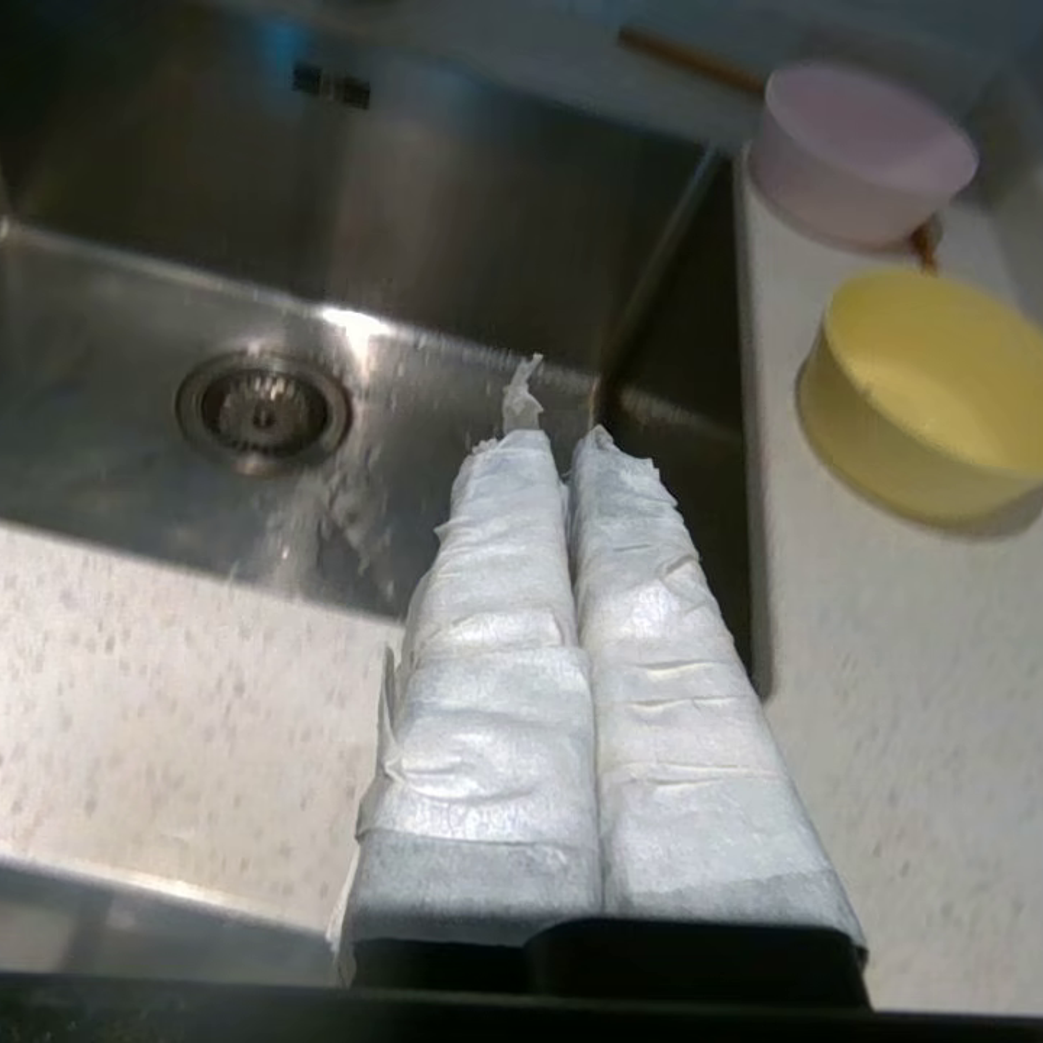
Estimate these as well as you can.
Where should a robot be, right or left of the sink at (115, 393), to pull it away from the side edge of the picture it's nearest?
Right
Looking at this photo's reflection in a mirror, which side of the picture is the yellow-green bowl at (946, 393) on, right or left?
Left
